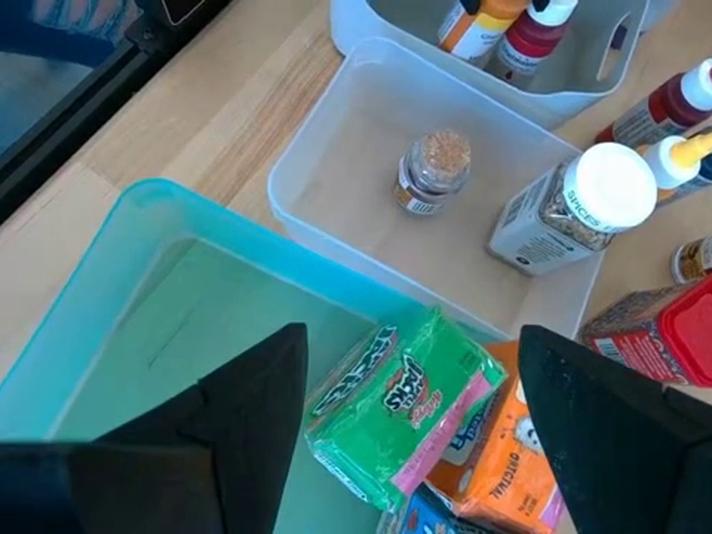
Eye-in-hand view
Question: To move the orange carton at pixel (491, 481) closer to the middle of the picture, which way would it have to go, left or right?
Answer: left

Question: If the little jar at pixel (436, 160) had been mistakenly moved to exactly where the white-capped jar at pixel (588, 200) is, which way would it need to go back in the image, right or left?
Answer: left

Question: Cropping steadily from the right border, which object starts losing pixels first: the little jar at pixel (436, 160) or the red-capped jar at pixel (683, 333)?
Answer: the red-capped jar

